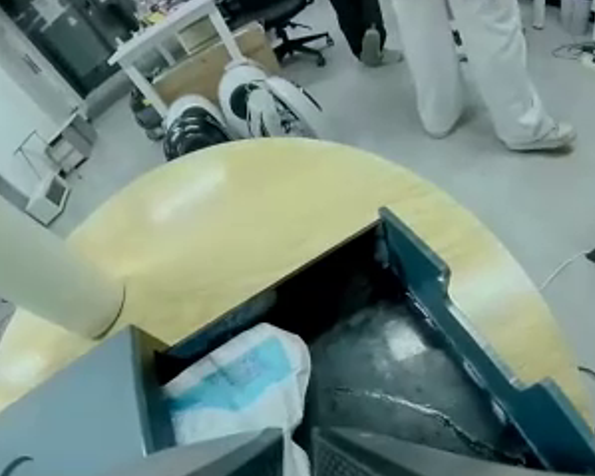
The packet seen at (229, 377) is how far from the camera, in metres? ~0.12 metres
Estimate the distance that separates the packet seen at (229, 377) and the spot at pixel (369, 126). Answer in metres. ~1.53 metres
Does the spot at pixel (446, 309) or the spot at pixel (418, 134) sit farther from the camera? the spot at pixel (418, 134)
Distance of the spot at pixel (233, 126) from camera < 2 metres? (Y/N) Y
I'd like the distance from the camera to the spot at pixel (259, 36). Answer in metres. ~1.51 metres
Please report the distance between the lens and the spot at pixel (337, 112). Answer in metres. ~1.63 metres
Could you estimate how far the spot at pixel (369, 126) is from the camera, in metres? ~1.47 metres
In this picture, how far from the camera is the spot at pixel (496, 86), in metres? ~0.94 metres
